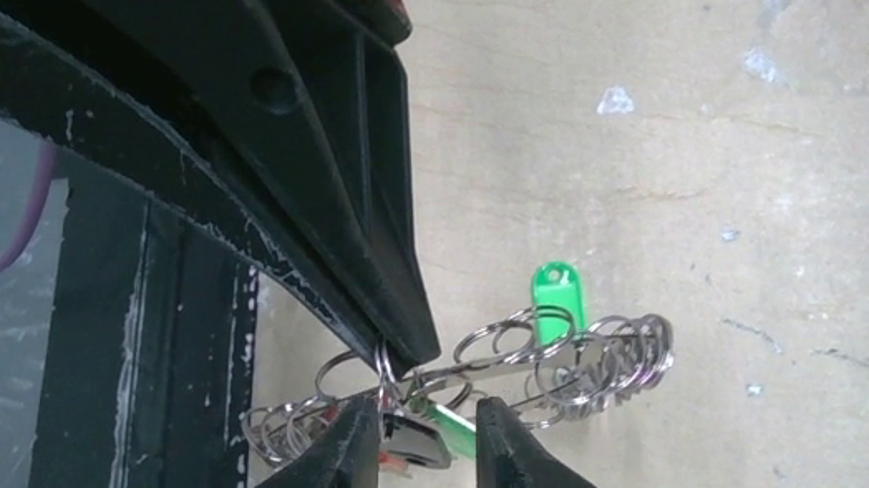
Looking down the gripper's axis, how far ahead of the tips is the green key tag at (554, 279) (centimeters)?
Along where the gripper points, the separation between its tips and the green key tag at (554, 279) is 14.7 centimeters.
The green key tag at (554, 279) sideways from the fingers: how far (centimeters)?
Measured sideways from the fingers, the position of the green key tag at (554, 279) is 5.7 centimeters right.
